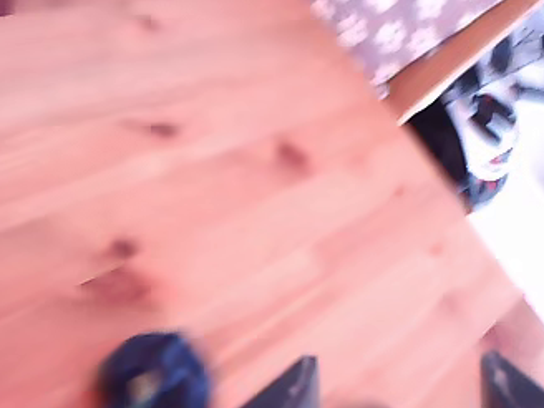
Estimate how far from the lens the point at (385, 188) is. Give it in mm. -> Approx. 644 mm
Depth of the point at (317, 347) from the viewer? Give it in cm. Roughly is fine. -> Approx. 51 cm
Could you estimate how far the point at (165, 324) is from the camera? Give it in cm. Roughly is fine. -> Approx. 47 cm
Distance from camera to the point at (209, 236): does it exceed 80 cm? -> No
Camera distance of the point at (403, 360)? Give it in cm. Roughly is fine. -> Approx. 55 cm
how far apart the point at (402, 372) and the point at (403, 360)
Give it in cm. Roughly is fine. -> Approx. 1 cm
